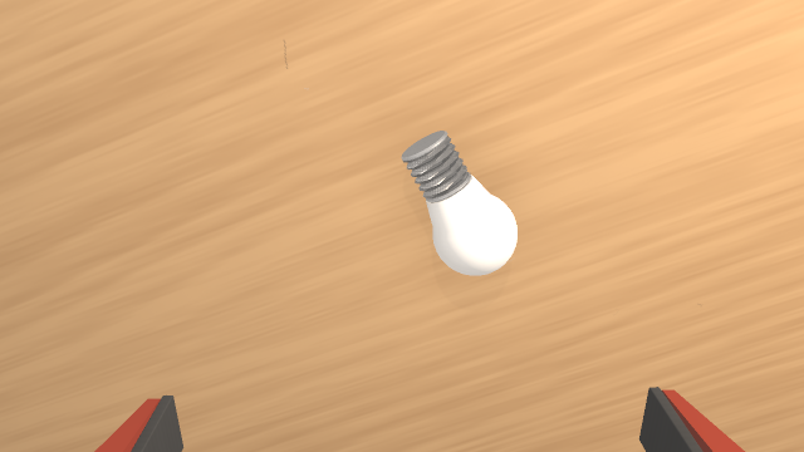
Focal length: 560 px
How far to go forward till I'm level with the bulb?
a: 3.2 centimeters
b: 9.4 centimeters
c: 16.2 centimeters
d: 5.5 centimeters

c: 16.2 centimeters

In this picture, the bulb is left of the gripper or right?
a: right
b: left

a: right

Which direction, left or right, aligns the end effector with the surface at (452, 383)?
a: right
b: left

a: right

